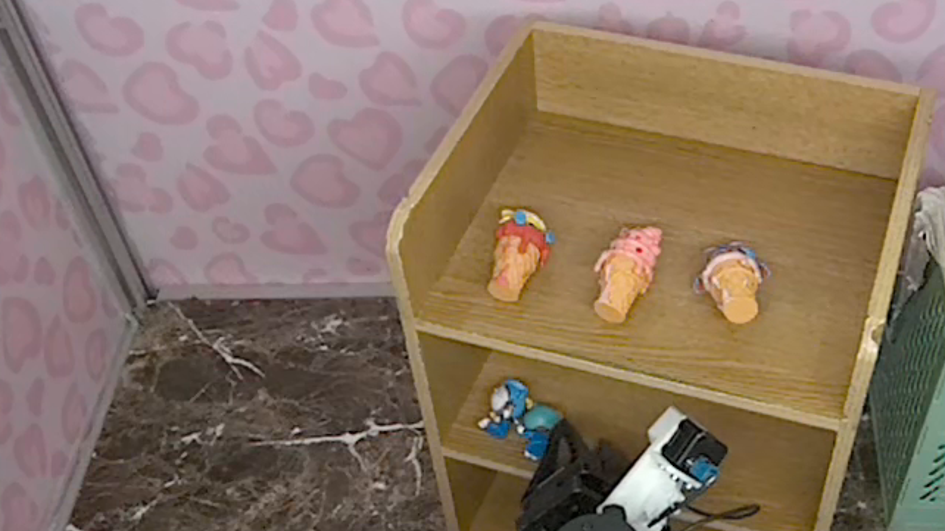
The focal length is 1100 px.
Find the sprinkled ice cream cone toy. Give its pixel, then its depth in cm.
(524, 243), 77.2 cm
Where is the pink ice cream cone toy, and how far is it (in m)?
(621, 271), 0.757 m
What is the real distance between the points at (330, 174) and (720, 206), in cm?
49.9
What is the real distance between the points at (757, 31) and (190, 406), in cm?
68.4
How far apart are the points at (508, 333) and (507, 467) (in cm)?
15.7
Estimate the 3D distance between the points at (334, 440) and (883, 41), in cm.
66.5
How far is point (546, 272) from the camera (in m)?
0.793
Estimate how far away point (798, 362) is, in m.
0.743
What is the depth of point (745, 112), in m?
0.857
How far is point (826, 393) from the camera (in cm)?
72.9
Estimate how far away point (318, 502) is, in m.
1.064
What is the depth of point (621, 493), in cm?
75.6
